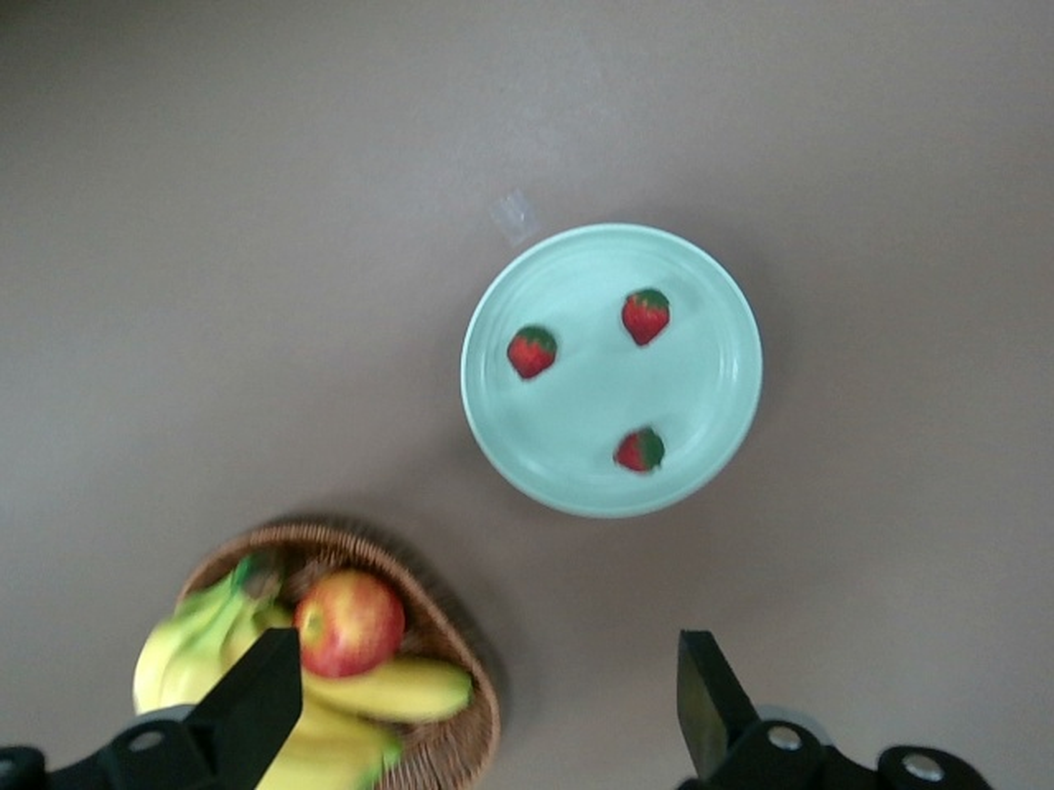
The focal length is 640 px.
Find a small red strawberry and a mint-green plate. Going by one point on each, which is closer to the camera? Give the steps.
Small red strawberry: at (646, 311), depth ≈ 40.4 cm
Mint-green plate: at (550, 428), depth ≈ 45.2 cm
Compare the depths: 40.4 < 45.2
Answer: small red strawberry
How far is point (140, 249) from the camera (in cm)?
42.6
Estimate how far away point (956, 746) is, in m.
0.53
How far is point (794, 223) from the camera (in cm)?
41.3
